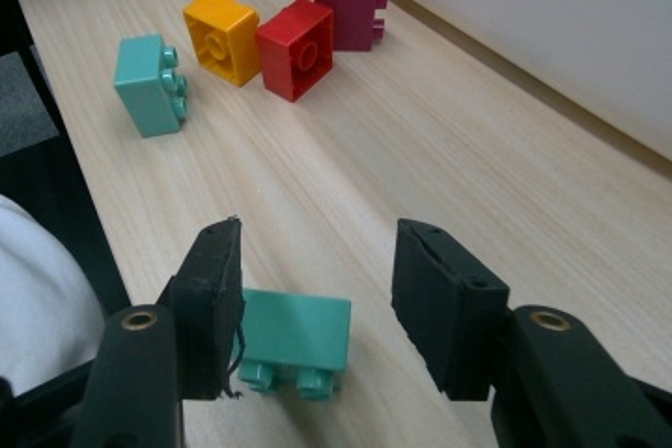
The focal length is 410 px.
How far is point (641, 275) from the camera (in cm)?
13.6
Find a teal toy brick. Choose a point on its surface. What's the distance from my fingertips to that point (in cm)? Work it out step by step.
Where the fingertips would meet: pixel (315, 247), depth ≈ 11.2 cm
Teal toy brick: pixel (150, 88), depth ≈ 16.9 cm
Forward = object depth − fingertip depth = 16.9 − 11.2 = 5.7 cm
Right of the fingertips ≈ -6.4 cm
Down from the fingertips ≈ -6.3 cm
Distance = √(forward² + right² + down²) = √(5.7² + (-6.4)² + (-6.3)²) = 10.6 cm
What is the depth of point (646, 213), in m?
0.147
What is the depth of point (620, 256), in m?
0.140
